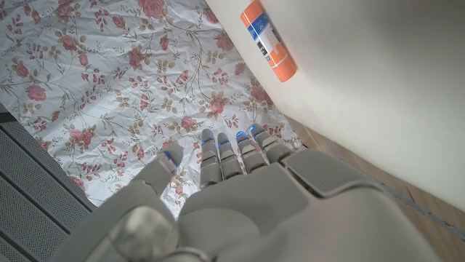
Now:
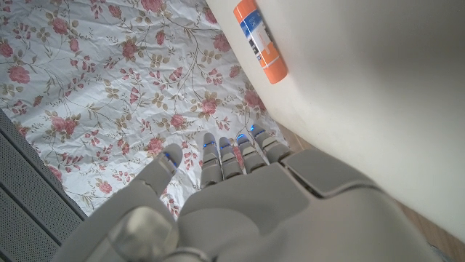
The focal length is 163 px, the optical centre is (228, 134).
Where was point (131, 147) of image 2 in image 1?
[145, 152]
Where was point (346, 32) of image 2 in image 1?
[356, 35]
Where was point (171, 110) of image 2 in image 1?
[180, 113]
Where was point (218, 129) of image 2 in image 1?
[227, 128]
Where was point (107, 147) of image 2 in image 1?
[123, 154]
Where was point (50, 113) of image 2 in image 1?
[68, 127]
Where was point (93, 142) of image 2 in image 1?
[109, 150]
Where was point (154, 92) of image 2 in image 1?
[163, 97]
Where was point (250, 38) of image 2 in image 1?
[258, 41]
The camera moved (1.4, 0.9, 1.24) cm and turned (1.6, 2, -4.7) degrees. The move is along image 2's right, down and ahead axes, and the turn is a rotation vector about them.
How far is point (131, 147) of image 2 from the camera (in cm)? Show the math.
In image 1: (145, 152)
Lens distortion: small
Without the rotation = (145, 152) rotated by (-1.6, -2, 4.7) degrees = (136, 150)
Parallax in x = 136 - 131 = 5 px, too small to triangulate
Estimated depth ≈ 59.5 cm
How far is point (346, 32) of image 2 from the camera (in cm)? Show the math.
In image 1: (356, 35)
Lens distortion: small, but non-square pixels can throw off triangulation
Estimated depth ≈ 11.3 cm
